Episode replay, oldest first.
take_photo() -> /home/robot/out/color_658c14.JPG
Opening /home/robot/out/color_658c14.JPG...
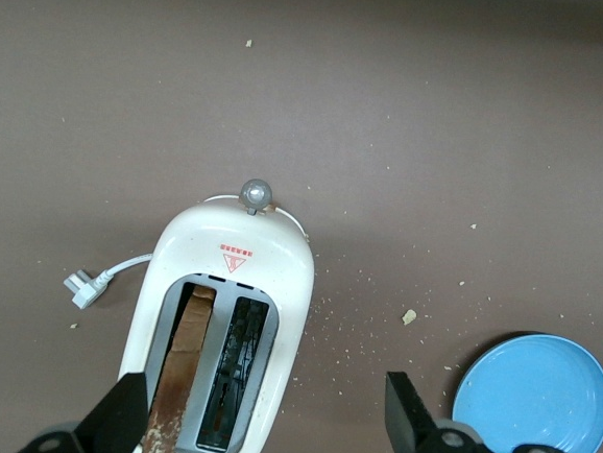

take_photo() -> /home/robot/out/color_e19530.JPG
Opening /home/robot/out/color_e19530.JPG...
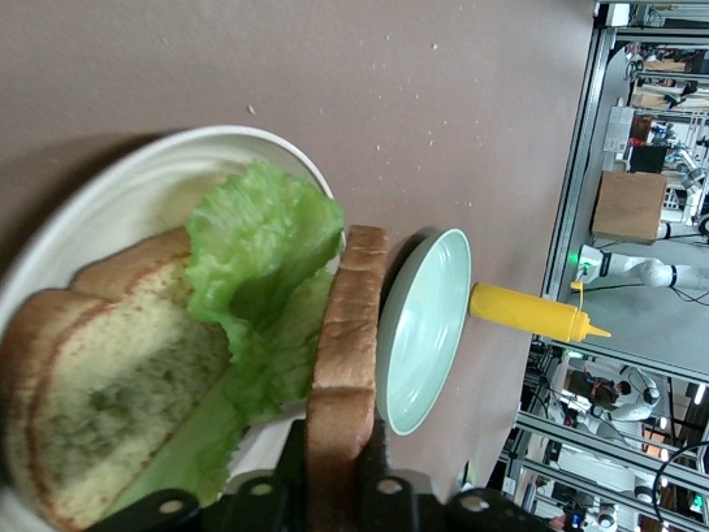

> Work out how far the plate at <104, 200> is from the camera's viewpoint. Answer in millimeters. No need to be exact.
161 millimeters
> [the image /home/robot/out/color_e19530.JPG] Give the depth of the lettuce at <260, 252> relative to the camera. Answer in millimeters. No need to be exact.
221 millimeters
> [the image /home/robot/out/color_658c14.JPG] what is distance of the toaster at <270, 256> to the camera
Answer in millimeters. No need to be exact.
298 millimeters
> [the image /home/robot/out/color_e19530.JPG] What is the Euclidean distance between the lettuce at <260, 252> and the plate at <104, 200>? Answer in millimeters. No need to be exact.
73 millimeters
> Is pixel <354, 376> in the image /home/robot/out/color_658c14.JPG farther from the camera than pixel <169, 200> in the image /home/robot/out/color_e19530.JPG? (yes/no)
yes
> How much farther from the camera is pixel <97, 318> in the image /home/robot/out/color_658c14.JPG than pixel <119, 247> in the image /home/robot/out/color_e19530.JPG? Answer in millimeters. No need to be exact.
275 millimeters
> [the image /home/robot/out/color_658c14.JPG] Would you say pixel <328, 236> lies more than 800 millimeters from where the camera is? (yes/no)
no
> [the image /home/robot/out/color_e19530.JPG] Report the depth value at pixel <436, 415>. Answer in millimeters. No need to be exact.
678 millimeters
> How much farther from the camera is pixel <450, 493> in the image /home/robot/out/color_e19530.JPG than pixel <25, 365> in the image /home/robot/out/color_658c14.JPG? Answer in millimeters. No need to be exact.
449 millimeters
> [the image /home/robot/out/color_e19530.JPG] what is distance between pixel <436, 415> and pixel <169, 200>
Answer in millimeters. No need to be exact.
565 millimeters
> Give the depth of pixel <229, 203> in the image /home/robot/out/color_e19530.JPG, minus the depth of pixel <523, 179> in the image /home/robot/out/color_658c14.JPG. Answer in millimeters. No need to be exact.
-267 millimeters
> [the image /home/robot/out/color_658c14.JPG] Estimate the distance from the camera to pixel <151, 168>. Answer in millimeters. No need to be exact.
440 millimeters
